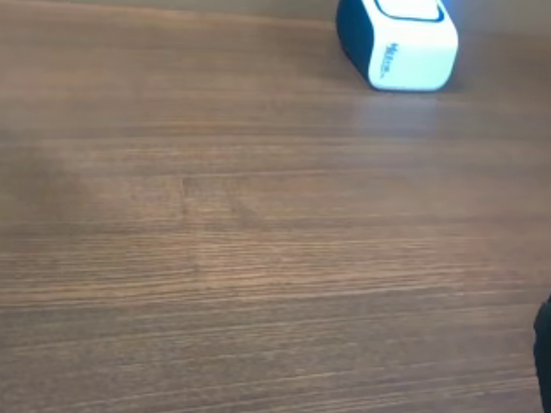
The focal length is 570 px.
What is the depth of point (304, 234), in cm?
35.5
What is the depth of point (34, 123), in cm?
40.3
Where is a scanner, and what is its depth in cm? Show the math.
Position in the image: (397, 23)
Endpoints: (335, 22), (454, 29)
Size in pixels = sqrt((454 - 335)**2 + (29 - 22)**2) = 119 px
Real size ~ 11.4 cm
Distance from the camera = focal length * real size / size in pixels = 570 * 11.4 / 119 = 54.6 cm
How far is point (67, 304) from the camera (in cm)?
28.3
